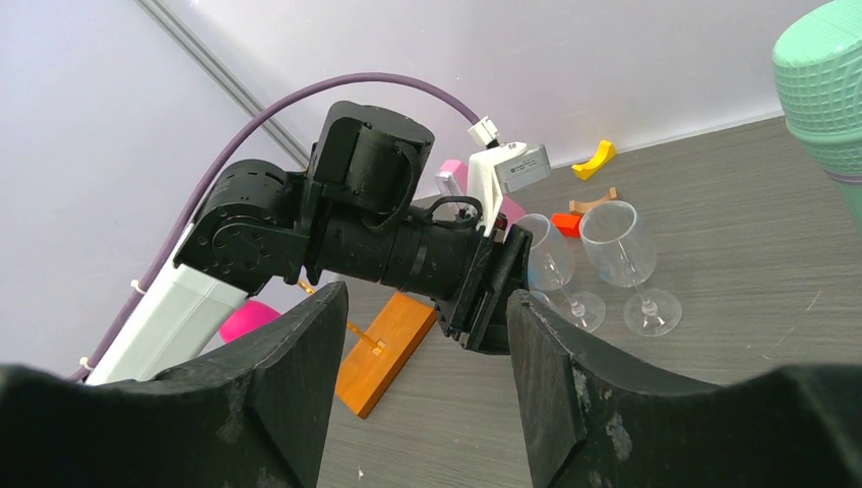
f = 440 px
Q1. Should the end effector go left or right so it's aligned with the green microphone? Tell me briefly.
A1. I'd say right.

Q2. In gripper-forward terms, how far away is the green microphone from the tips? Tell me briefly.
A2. The green microphone: 7.1 cm.

